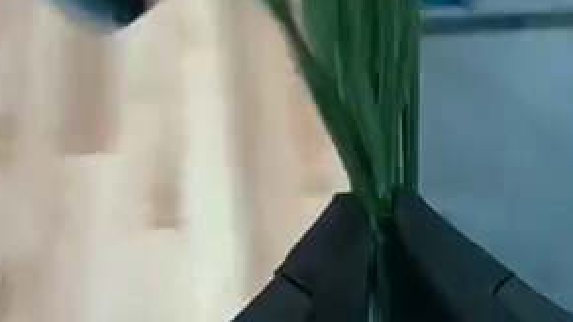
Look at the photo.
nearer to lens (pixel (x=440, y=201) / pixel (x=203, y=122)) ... pixel (x=203, y=122)
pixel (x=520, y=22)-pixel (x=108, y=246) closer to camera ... pixel (x=108, y=246)
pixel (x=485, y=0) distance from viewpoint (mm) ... 1784
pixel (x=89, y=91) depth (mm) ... 492
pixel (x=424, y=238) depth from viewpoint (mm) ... 85
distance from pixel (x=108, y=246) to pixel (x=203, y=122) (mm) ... 113
